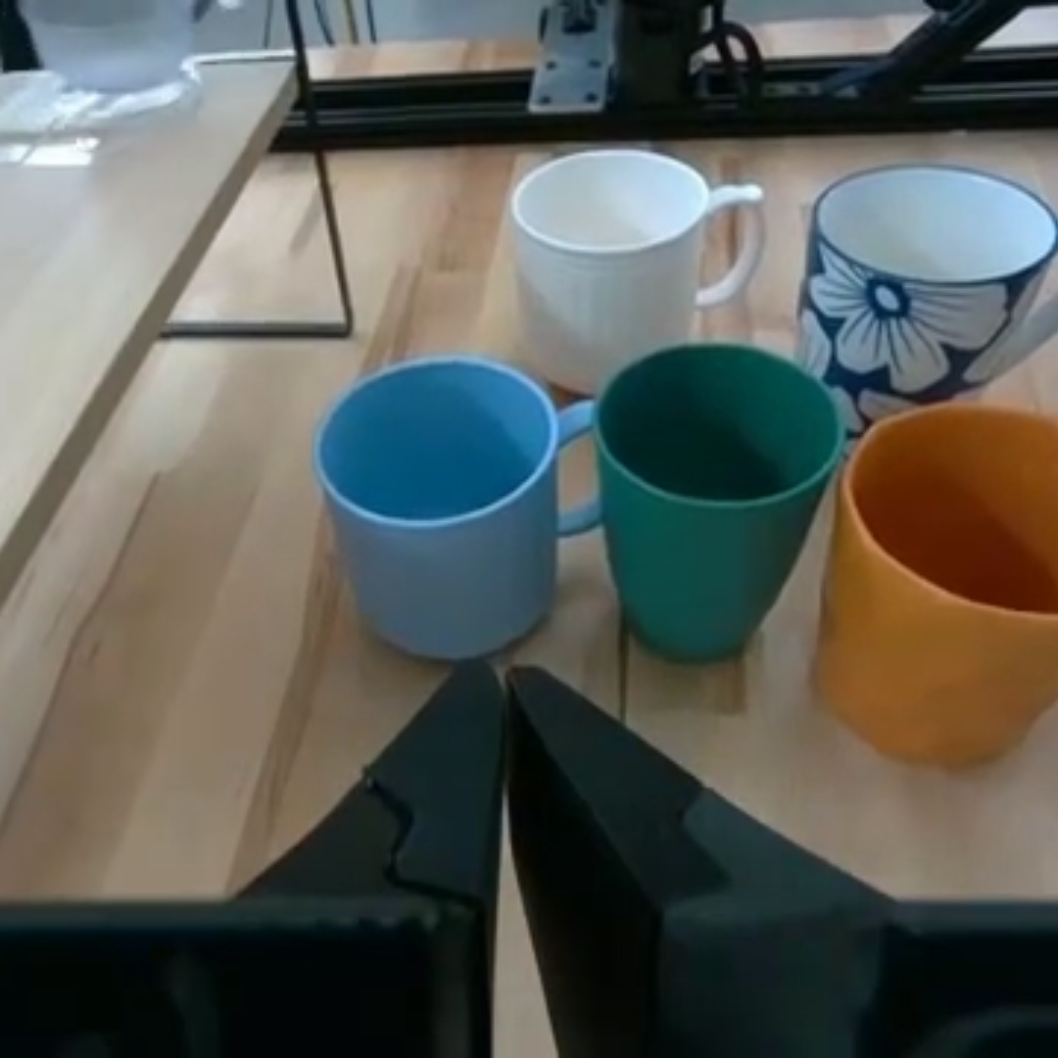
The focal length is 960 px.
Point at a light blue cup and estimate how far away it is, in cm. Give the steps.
Pixel: (442, 439)
Edges: (333, 515), (556, 503)
Span in the image = √((556 - 333)² + (515 - 503)²) = 223 px
Physical span ≈ 8.1 cm
Distance = focal length × physical span / span in the image = 960 × 8.1 / 223 = 34.9 cm
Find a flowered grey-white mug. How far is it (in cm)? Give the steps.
Pixel: (938, 239)
Edges: (869, 172), (1003, 372)
Span in the image = √((1003 - 869)² + (372 - 172)²) = 241 px
Physical span ≈ 10.0 cm
Distance = focal length × physical span / span in the image = 960 × 10.0 / 241 = 39.8 cm
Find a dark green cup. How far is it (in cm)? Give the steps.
Pixel: (715, 415)
Edges: (718, 345), (718, 656)
Span in the image = 656 - 345 = 311 px
Physical span ≈ 11.8 cm
Distance = focal length × physical span / span in the image = 960 × 11.8 / 311 = 36.4 cm
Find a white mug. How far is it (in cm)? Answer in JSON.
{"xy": [612, 210], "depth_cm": 49.9}
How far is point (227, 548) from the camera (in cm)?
45.8
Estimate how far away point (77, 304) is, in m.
0.339
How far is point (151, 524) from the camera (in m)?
0.475
